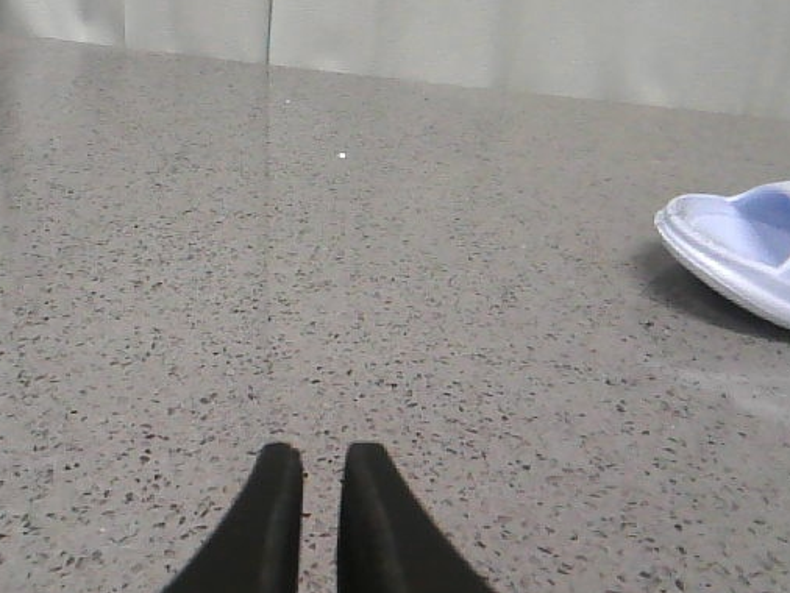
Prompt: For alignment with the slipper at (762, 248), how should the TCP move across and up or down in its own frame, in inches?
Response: right 7.1, down 1.0

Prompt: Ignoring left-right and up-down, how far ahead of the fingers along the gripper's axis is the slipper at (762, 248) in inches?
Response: 7.8

